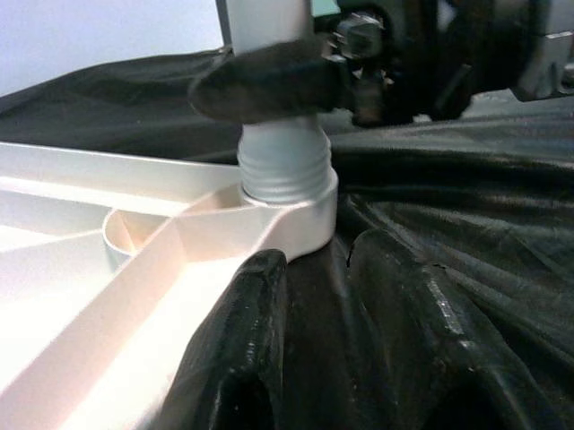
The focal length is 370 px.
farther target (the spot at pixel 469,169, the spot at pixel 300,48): spot at pixel 469,169
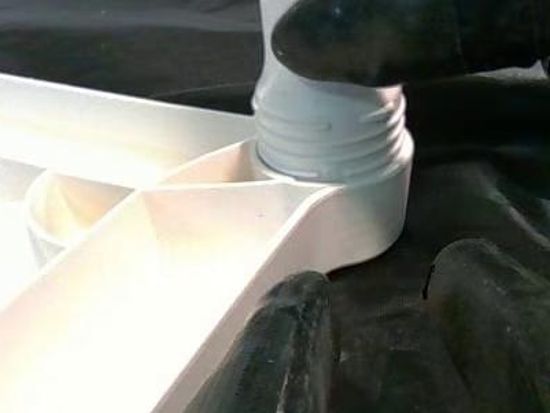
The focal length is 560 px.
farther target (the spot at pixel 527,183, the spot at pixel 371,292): spot at pixel 527,183
